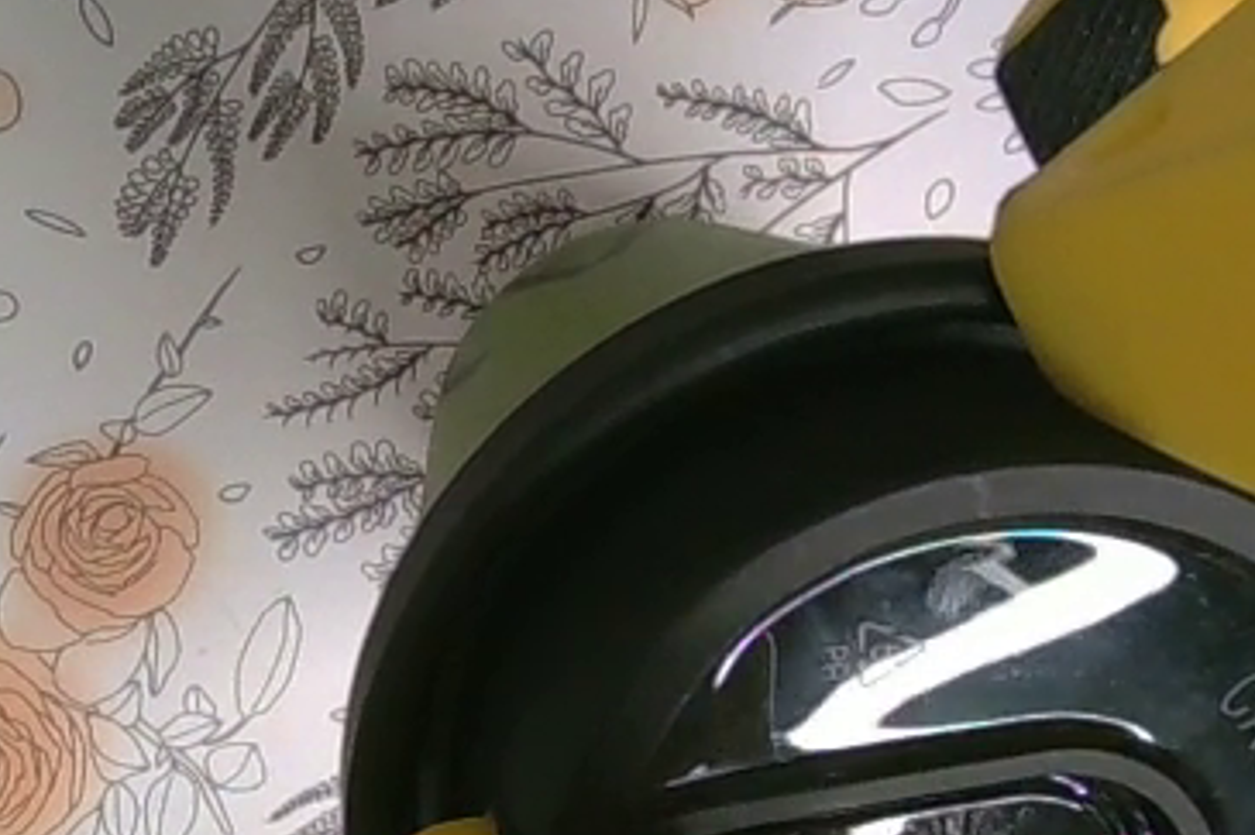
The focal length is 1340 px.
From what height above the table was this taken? 20 centimetres
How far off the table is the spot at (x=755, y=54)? 0 centimetres
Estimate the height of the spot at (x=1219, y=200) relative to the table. 14 centimetres
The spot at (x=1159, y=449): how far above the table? 13 centimetres
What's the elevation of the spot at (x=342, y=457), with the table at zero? 0 centimetres
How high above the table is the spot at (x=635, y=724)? 13 centimetres
